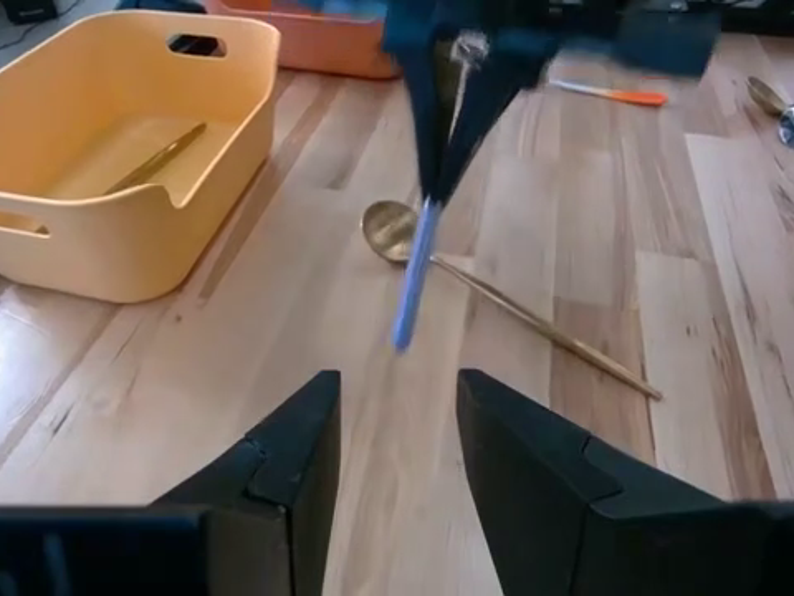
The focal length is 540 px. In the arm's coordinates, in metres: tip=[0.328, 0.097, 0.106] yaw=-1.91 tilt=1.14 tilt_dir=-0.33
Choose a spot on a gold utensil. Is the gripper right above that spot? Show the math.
Gold utensil: pixel (162, 156)
Spot straight below the gripper: (394, 590)
Gap right in the picture ≈ -0.147 m
Gap up in the picture ≈ 0.272 m
Picture right, in the arm's axes = (cos(yaw), sin(yaw)) = (cos(-1.91), sin(-1.91)) = (-0.333, -0.943)
Picture up, in the arm's axes = (-sin(yaw), cos(yaw)) = (0.943, -0.333)
Move = gap right × picture right + gap up × picture up = -0.147 × (-0.333, -0.943) + 0.272 × (0.943, -0.333) = (0.305, 0.048) m
New position = tip + move = (0.328, 0.097) + (0.305, 0.048) = (0.633, 0.145) m
Distance to move = √(0.305² + 0.048²) = 0.309 m
Lined up (within 0.02 m)? 0.309 ≥ 0.02, so no
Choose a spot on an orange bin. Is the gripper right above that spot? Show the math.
Orange bin: pixel (85, 149)
Spot straight below the gripper: (394, 590)
Gap right in the picture ≈ -0.202 m
Gap up in the picture ≈ 0.277 m
Picture right, in the arm's axes = (cos(yaw), sin(yaw)) = (cos(-1.91), sin(-1.91)) = (-0.333, -0.943)
Picture up, in the arm's axes = (-sin(yaw), cos(yaw)) = (0.943, -0.333)
Move = gap right × picture right + gap up × picture up = -0.202 × (-0.333, -0.943) + 0.277 × (0.943, -0.333) = (0.328, 0.098) m
New position = tip + move = (0.328, 0.097) + (0.328, 0.098) = (0.656, 0.195) m
Distance to move = √(0.328² + 0.098²) = 0.342 m
Lined up (within 0.02 m)? 0.342 ≥ 0.02, so no
